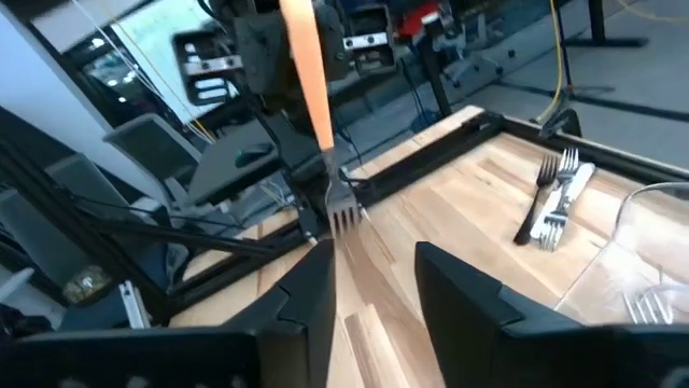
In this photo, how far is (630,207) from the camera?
402mm

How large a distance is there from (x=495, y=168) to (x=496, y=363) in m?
0.57

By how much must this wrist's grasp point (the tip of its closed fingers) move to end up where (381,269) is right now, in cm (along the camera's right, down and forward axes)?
(3.4, 9.2, 39.8)

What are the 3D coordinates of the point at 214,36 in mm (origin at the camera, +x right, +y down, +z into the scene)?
(-113, -131, 287)

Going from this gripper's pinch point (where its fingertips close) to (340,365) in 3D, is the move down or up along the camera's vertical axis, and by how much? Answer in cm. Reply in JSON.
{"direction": "down", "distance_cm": 18.2}

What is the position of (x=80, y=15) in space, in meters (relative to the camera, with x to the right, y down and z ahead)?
(-2.186, -1.431, 2.778)

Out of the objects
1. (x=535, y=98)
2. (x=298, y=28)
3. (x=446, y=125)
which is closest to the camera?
(x=298, y=28)

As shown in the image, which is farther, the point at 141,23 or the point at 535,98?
the point at 141,23

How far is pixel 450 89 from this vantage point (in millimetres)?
3388

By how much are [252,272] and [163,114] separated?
305.3cm

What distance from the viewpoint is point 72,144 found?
2796 millimetres

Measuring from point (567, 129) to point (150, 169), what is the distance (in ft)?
7.14

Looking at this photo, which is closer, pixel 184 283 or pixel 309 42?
pixel 309 42

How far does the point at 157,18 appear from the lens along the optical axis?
9.102 feet

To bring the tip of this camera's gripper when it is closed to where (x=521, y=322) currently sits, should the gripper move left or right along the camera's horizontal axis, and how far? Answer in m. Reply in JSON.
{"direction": "right", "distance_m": 0.019}

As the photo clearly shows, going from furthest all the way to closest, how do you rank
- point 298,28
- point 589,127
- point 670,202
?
point 589,127
point 670,202
point 298,28

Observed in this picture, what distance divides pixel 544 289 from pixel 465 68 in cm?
344.0

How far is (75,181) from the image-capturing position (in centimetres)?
163.9

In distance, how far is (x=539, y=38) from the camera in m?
3.44

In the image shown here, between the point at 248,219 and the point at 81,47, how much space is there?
6.703 ft

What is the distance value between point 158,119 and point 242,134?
29.74 inches

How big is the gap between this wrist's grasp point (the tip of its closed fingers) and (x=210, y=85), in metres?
0.25

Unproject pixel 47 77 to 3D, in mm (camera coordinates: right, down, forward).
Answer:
(-2437, -933, 2767)

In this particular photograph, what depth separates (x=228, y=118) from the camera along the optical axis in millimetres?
3144

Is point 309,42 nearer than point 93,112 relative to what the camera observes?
Yes

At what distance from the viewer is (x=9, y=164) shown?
19.34 inches

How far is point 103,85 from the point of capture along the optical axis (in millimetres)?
3081
